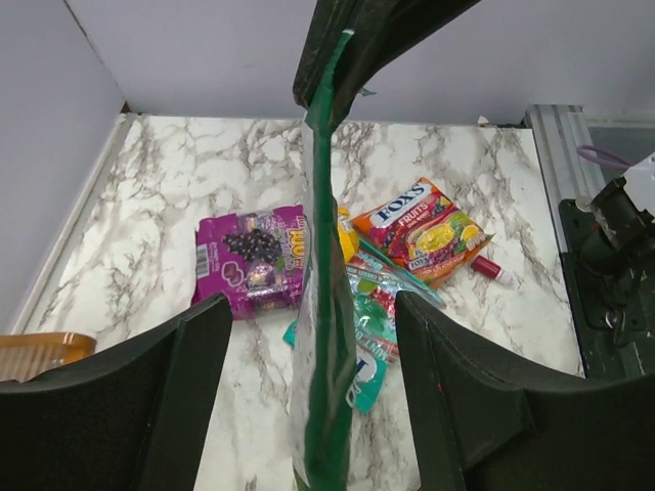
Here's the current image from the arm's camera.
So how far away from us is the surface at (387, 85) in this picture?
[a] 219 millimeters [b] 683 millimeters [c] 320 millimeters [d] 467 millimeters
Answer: [b]
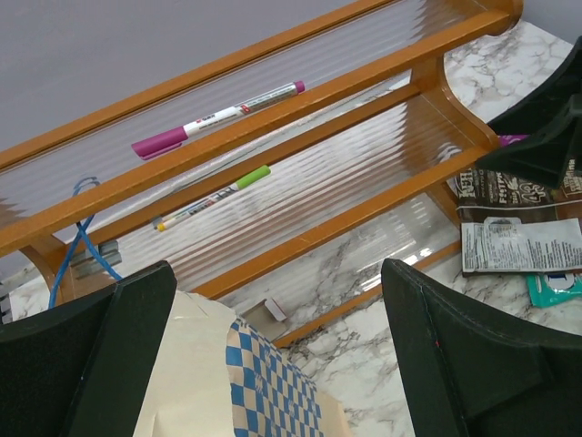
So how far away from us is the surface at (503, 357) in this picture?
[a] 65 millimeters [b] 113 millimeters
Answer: [a]
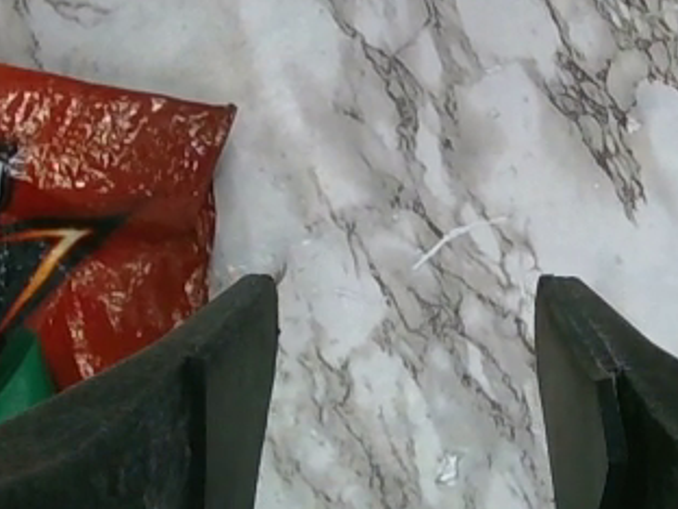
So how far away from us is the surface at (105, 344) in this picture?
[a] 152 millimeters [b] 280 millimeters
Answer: [b]
